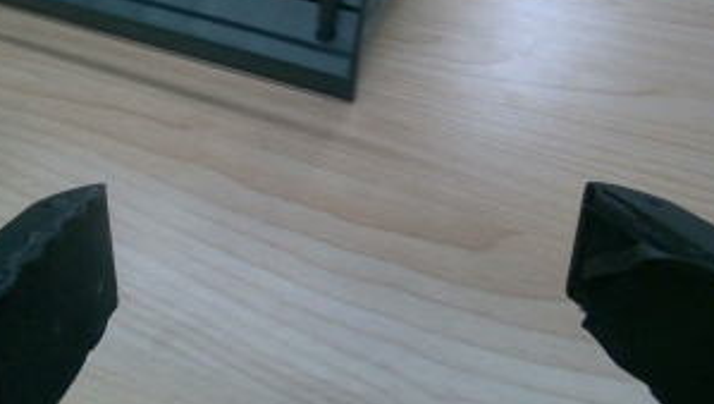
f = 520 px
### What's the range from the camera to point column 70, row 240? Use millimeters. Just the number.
73

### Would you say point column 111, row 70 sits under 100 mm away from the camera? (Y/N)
N

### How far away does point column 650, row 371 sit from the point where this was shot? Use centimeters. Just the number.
8.2

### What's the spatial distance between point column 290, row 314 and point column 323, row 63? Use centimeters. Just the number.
10.7

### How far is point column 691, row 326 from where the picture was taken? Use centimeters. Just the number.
7.5

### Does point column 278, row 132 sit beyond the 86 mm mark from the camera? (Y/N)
Y

